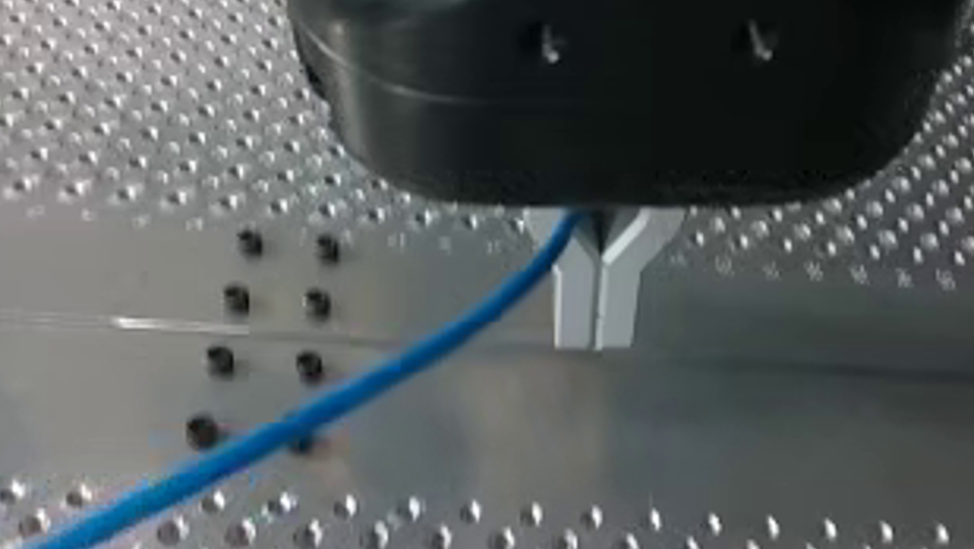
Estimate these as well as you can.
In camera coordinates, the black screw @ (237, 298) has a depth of 0.35 m.
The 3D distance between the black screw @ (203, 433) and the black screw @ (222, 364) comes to 0.03 m.
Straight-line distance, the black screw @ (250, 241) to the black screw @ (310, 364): 0.07 m.
